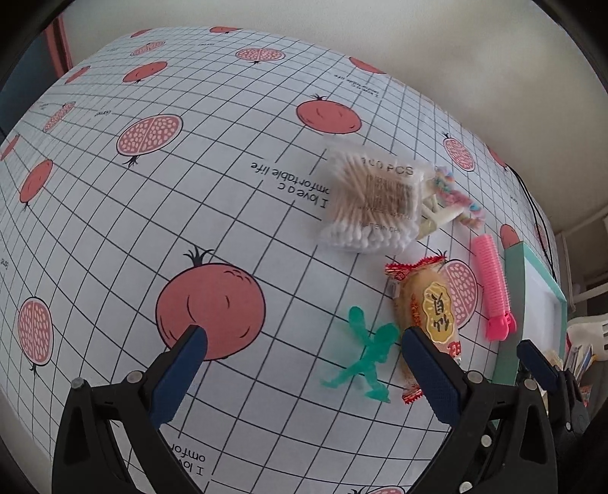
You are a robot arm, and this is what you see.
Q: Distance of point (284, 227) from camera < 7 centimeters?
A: nope
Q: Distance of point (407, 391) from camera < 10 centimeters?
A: nope
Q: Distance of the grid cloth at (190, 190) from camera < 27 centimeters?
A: yep
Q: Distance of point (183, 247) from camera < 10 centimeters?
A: nope
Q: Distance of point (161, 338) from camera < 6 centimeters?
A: nope
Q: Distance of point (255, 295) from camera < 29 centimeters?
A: yep
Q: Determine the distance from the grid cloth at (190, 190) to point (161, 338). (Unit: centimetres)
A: 10.7
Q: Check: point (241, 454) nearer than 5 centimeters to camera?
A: nope
